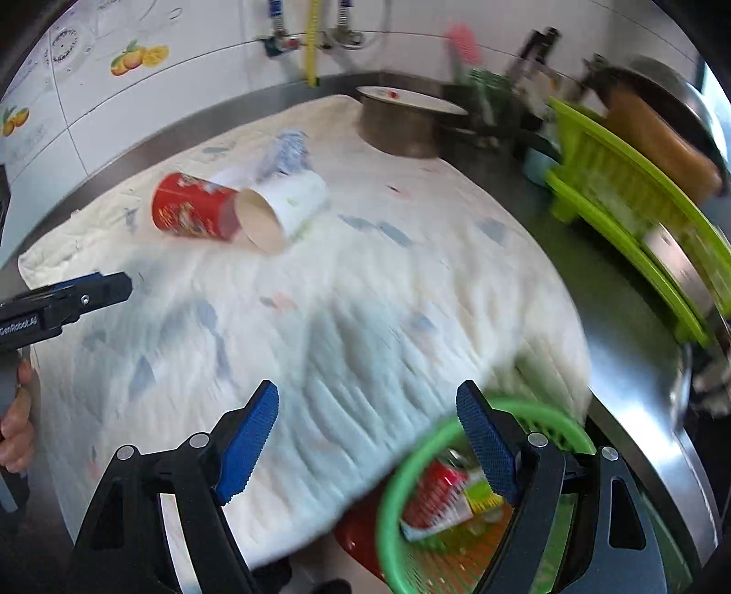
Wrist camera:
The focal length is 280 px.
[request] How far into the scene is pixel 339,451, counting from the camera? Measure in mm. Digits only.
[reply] 176
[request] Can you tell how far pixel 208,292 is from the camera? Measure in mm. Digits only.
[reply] 249
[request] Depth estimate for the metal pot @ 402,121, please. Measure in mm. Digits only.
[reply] 353
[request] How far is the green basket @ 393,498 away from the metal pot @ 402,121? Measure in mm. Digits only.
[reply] 477
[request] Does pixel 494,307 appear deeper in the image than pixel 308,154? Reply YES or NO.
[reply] NO
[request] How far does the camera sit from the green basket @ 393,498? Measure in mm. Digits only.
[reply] 211
